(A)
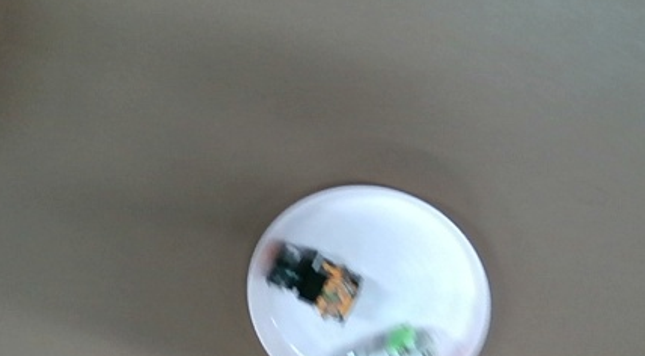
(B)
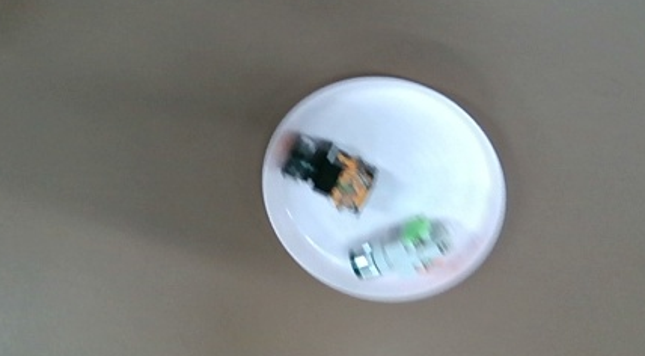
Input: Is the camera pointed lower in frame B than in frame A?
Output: yes
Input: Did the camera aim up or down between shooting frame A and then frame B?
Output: down
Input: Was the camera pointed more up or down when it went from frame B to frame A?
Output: up
